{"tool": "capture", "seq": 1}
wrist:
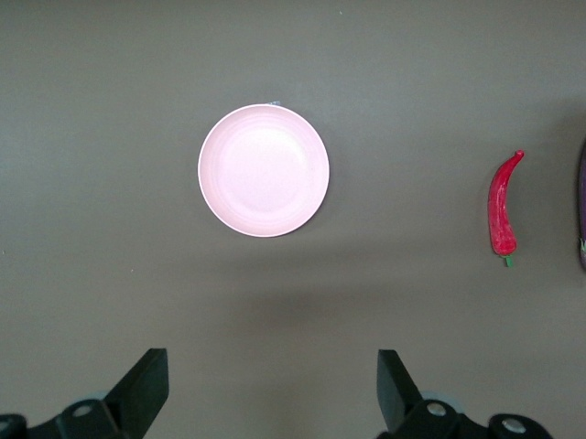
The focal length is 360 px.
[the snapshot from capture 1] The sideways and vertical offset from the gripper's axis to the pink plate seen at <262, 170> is forty-one millimetres left and one hundred ten millimetres up.
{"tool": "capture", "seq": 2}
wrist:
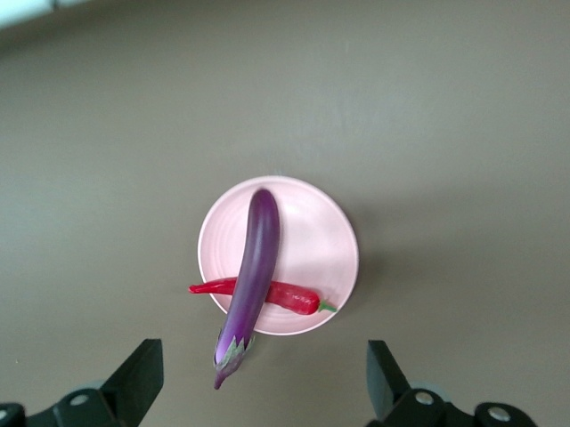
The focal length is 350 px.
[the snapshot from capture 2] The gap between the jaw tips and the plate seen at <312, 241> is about two hundred eighty millimetres.
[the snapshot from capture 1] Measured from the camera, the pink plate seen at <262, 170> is five hundred fifty-one millimetres away.
